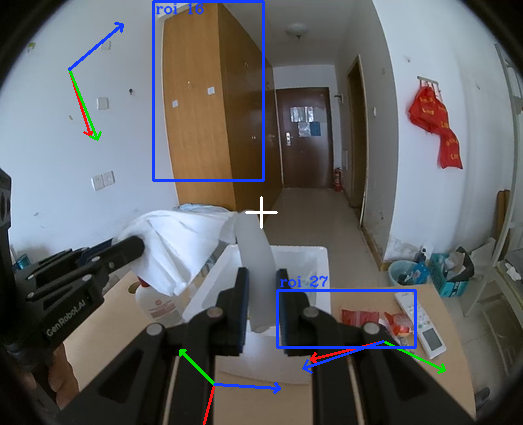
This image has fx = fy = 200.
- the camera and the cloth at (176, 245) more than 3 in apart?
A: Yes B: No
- A
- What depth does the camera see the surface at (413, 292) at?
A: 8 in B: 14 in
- B
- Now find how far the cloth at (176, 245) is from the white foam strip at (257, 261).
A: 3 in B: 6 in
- A
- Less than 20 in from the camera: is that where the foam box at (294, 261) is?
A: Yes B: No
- A
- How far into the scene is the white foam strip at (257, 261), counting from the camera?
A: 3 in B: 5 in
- B
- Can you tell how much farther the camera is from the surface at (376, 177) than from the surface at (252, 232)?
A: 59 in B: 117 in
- A
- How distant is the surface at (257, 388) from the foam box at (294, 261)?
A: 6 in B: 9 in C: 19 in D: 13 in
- B
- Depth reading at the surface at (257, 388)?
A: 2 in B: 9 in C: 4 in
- B
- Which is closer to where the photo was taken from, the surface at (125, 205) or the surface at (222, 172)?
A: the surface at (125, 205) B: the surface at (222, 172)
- A
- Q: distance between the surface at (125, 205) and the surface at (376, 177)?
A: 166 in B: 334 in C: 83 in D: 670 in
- C
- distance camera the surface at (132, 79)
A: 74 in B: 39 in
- B
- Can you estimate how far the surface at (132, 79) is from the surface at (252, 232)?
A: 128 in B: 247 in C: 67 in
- C
